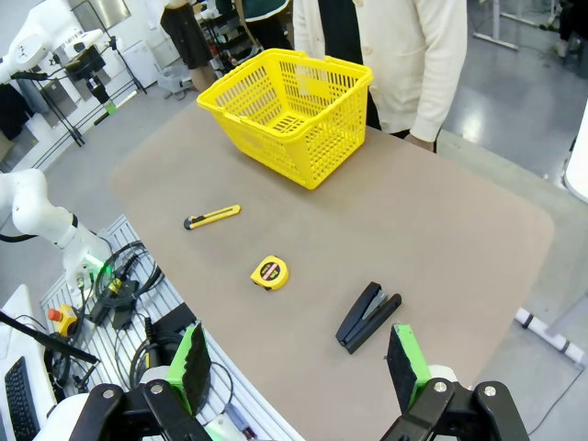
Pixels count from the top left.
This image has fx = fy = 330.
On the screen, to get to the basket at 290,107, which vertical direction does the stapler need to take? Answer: Up
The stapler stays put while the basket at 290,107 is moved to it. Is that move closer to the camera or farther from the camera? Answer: Closer
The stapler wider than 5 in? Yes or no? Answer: No
